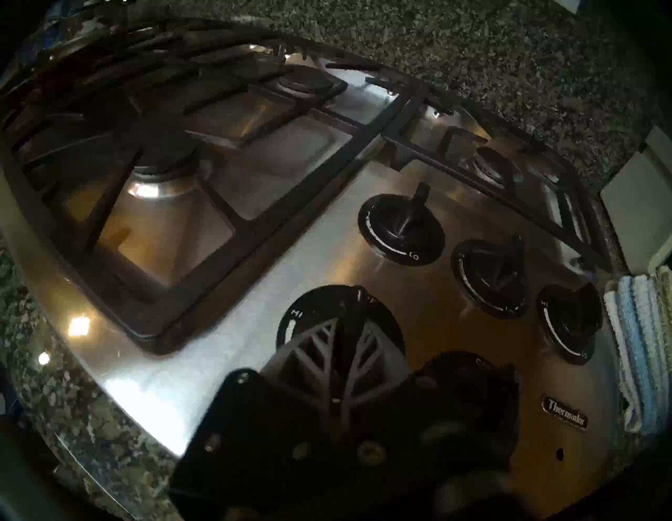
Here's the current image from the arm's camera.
**Question:** Can I get the width of the large knob at (488, 270) (inches)?
**Answer:** 1.6 in

**Question:** The black stove knob at (397, 225) from the large knob at (488, 270), distance (inches)?
**Answer:** 2.8 in

**Question:** Can you tell how far the black stove knob at (397, 225) is from the camera (inches)?
**Answer:** 6.8 in

